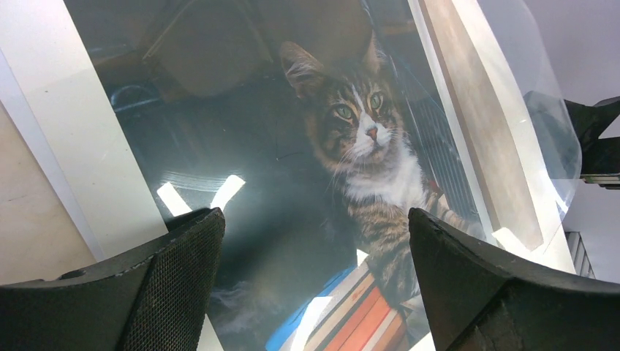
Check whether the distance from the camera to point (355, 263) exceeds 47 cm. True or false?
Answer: false
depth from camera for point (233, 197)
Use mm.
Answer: 161
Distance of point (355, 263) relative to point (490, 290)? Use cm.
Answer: 13.4
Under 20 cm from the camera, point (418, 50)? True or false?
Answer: false
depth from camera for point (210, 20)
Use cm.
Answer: 16.2
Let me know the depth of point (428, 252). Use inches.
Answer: 4.7
